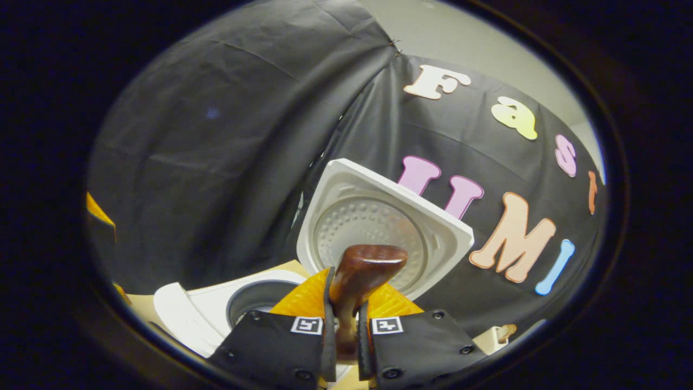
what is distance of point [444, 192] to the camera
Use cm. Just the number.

50.8

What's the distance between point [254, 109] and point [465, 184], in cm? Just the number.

77.2

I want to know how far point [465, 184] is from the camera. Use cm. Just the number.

47.2

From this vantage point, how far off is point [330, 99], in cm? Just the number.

53.2

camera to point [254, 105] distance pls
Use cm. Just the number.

44.6

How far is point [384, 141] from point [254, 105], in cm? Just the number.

49.9

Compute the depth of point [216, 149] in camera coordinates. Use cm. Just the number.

45.8

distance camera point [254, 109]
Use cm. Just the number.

45.2

